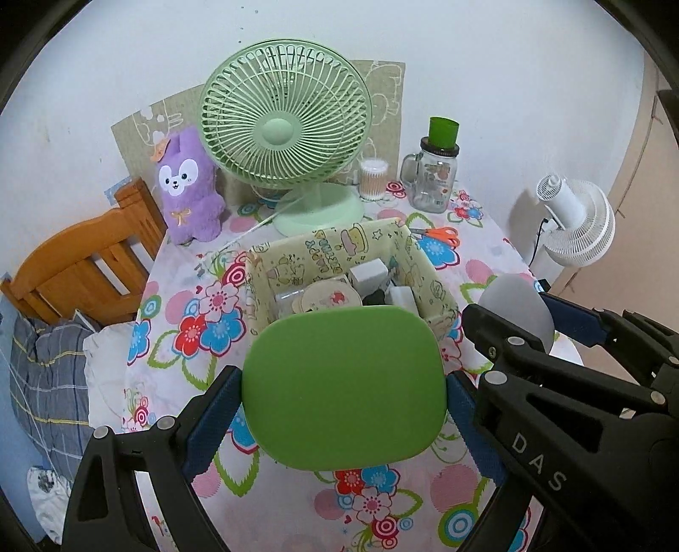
Less than 100 millimeters between the lens and the green desk fan at x=284, y=132?
A: Yes
B: No
Answer: B: No
If you stretched a string from the green cup at x=443, y=132 straight to the purple plush toy at x=189, y=187, how long would it be?
A: 225 millimeters
B: 450 millimeters
Answer: B: 450 millimeters
Looking at this photo, is the point at x=260, y=401 farther from the camera than the point at x=232, y=292?
A: No
B: Yes
Answer: A: No
Now find how far the cartoon-print box at x=428, y=272 is from the green rounded case at x=343, y=387.
A: 199 millimeters
B: 292 millimeters
C: 136 millimeters
Answer: A: 199 millimeters
Please tell me whether the cartoon-print box at x=428, y=272 or the green rounded case at x=343, y=387 is farther from the camera.
A: the cartoon-print box
B: the green rounded case
Answer: A: the cartoon-print box
What's the depth to the floral tablecloth at x=195, y=306?
A: 716 millimeters
B: 2753 millimeters
C: 1404 millimeters
D: 365 millimeters
Answer: D: 365 millimeters
Quick one: depth of the green cup at x=443, y=132?
A: 1838 millimeters
B: 349 millimeters
C: 1057 millimeters
D: 607 millimeters
Answer: B: 349 millimeters
Depth reading at the purple plush toy at x=189, y=187?
A: 646 millimeters
B: 376 millimeters
Answer: B: 376 millimeters
